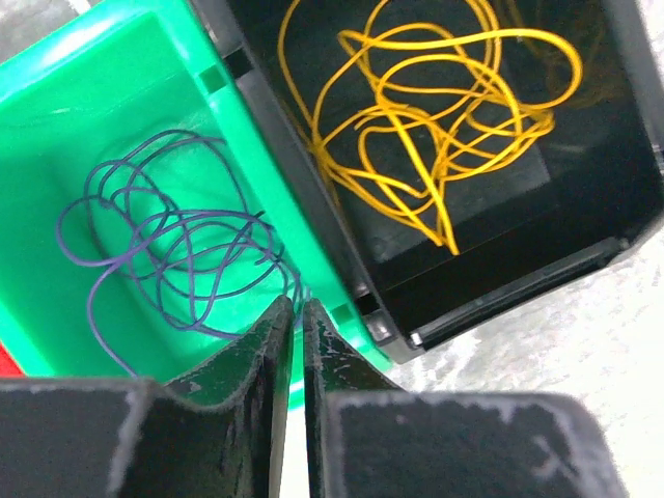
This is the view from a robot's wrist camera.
Input: Answer this for the image: the black bin at (640, 93) closer to the camera than the surface at (50, 187)?
Output: Yep
Input: How far away does the surface at (169, 212) sit from the point where this was shot?
Output: 21 cm
Input: What is the distance between the camera and the surface at (127, 147)?
Output: 21 cm
Input: what is distance of the surface at (458, 359) to the camera
Output: 25 cm
Input: Using depth, how far is the surface at (127, 147) from the black bin at (640, 93)?
Output: 21 cm
Input: camera to the surface at (544, 316) distance pls
Output: 25 cm
